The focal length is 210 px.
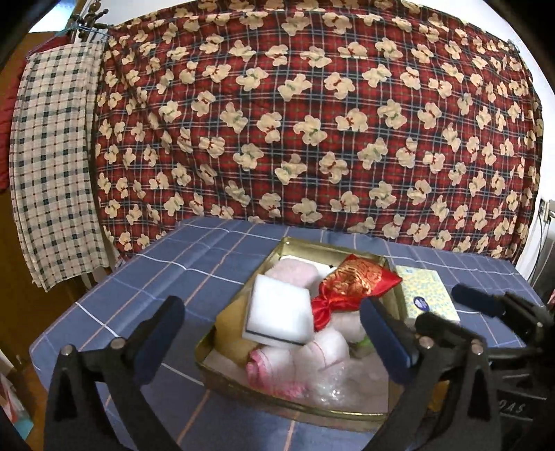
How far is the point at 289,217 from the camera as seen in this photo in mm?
560

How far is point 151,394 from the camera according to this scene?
146 millimetres

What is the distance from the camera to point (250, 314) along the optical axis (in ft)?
0.509

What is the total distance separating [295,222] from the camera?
56.2 centimetres

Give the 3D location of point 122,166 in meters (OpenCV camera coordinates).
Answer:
(-0.537, -0.257, 0.593)

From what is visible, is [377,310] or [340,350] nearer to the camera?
[377,310]

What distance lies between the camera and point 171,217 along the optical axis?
65.4 centimetres

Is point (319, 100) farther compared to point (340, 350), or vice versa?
point (319, 100)

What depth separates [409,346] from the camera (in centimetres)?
6.1

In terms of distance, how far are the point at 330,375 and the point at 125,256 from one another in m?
0.857

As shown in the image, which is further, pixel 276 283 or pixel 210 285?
pixel 210 285

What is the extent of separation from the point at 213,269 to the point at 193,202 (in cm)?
33.8

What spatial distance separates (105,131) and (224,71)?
525 millimetres

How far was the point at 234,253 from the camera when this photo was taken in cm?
42.9

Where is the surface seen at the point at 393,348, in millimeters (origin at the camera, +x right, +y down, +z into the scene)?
(50, 45, 68)

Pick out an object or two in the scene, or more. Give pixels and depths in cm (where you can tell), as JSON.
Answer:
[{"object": "red brocade pouch", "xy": [350, 287], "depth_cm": 20.3}, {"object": "checked cloth", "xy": [52, 156]}, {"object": "white sponge block", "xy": [277, 312], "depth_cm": 16.3}, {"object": "gold tin tray", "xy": [242, 378]}]

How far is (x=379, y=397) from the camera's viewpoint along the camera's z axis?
14.8cm

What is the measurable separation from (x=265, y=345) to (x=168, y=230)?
62.4 centimetres
